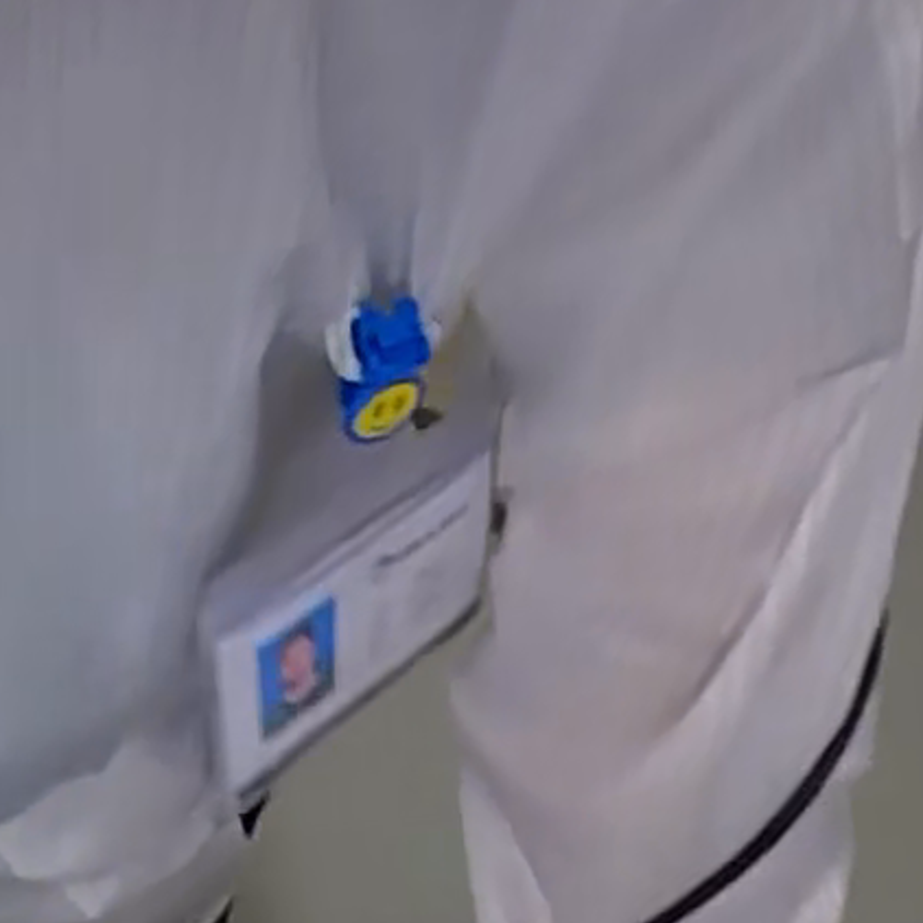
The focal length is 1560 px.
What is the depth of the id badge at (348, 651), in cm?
37.3
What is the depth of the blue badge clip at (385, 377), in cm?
31.6
